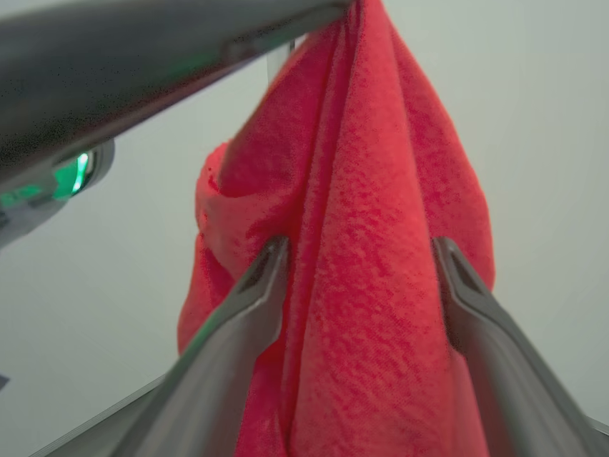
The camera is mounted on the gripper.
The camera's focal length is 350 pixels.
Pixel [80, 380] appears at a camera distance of 541 mm.
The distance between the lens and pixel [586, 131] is 419 mm.
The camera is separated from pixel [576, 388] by 516 mm.
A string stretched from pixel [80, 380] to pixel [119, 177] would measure 297 mm.
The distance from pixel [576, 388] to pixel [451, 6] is 634 mm.
